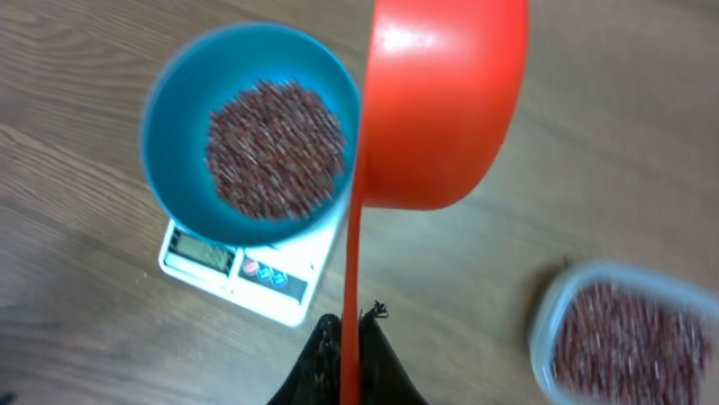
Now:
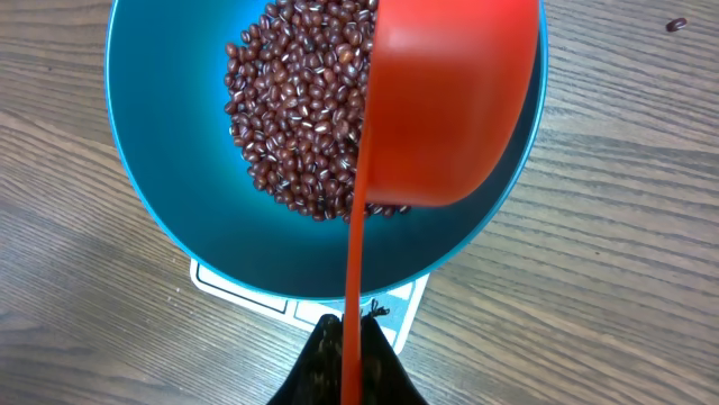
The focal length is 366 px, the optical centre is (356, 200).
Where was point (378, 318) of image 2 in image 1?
[288, 292]
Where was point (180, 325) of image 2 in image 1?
[141, 303]
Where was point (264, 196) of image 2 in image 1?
[221, 200]
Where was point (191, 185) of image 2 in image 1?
[178, 186]
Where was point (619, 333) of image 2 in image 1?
[443, 308]
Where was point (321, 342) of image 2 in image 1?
on the gripper
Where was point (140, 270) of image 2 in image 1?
[118, 259]
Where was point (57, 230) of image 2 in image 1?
[55, 226]
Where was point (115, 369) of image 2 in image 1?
[79, 340]
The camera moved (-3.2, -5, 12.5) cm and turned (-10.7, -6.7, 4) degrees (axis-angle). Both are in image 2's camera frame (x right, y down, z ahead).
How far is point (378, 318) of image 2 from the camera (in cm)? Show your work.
Same point in image 1: (288, 292)
Lens distortion: small
With the camera's turn undone = (288, 292) rotated by (10.7, 6.7, -4) degrees = (337, 224)
Shift in y = 224 - 318 = -94 px
Pixels from centre = 224 - 200 = 24 px
Depth = (focal length × move down - pixels from centre × move ahead) / shift = (366 × (-5) - 24 × 12.5) / (-94) = (-1830 - 300) / (-94) = -2130 / (-94) = 22.7 cm
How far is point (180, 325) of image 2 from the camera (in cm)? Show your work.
Same point in image 1: (141, 303)
Lens distortion: small
With the camera's turn undone = (141, 303) rotated by (10.7, 6.7, -4) degrees = (206, 240)
Shift in y = 240 - 325 = -85 px
Pixels from centre = 240 - 200 = 40 px
Depth = (focal length × move down - pixels from centre × move ahead) / shift = (366 × (-5) - 40 × 12.5) / (-85) = (-1830 - 500) / (-85) = -2330 / (-85) = 27.4 cm
